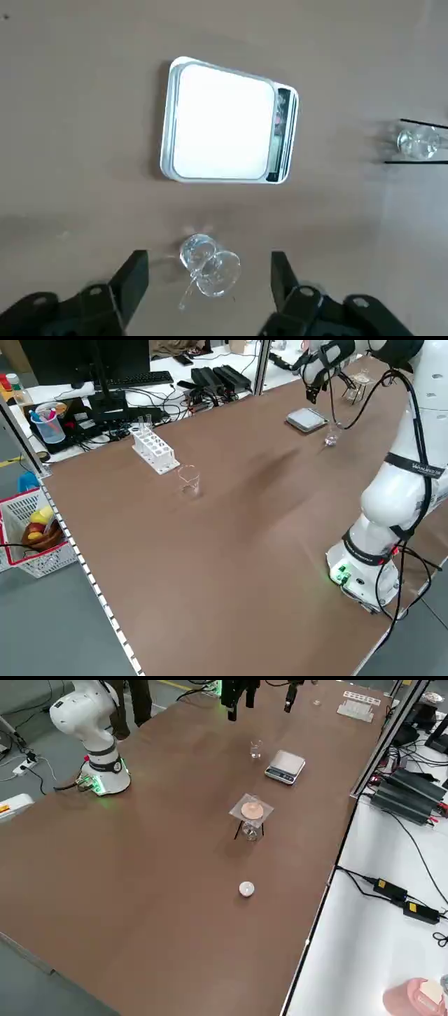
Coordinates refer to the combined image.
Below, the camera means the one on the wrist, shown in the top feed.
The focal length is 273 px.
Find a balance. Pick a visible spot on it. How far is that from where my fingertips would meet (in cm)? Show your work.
Where the fingertips would meet: pixel (210, 260), depth ≈ 15.6 cm
Balance: pixel (224, 122), depth ≈ 34.3 cm
Forward = object depth − fingertip depth = 34.3 − 15.6 = 18.7 cm
Right of the fingertips ≈ 0.7 cm
Down from the fingertips ≈ -11.2 cm
Straight-line distance = √(forward² + right² + down²) = √(18.7² + 0.7² + (-11.2)²) = 21.8 cm
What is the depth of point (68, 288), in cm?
31.3
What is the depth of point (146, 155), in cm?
33.5
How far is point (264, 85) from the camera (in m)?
0.36
